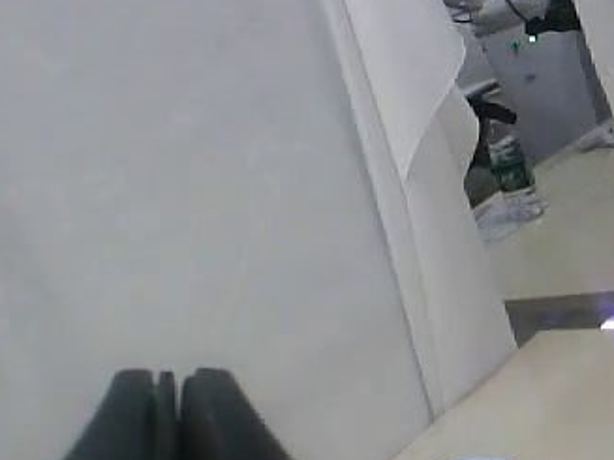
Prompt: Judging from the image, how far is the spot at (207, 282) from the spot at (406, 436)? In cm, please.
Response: Roughly 32.1 cm in a straight line.

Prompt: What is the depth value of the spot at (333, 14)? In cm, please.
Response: I'd say 106.7 cm.

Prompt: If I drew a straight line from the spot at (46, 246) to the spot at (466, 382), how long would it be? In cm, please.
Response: Around 58.4 cm, point to point.

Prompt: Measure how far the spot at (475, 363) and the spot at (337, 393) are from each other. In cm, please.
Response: roughly 23.5 cm

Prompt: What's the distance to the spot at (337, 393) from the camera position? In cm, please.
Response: Roughly 101.4 cm from the viewpoint.

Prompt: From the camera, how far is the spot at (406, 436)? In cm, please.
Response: Roughly 107.5 cm from the viewpoint.

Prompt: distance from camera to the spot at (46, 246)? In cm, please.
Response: About 78.9 cm.

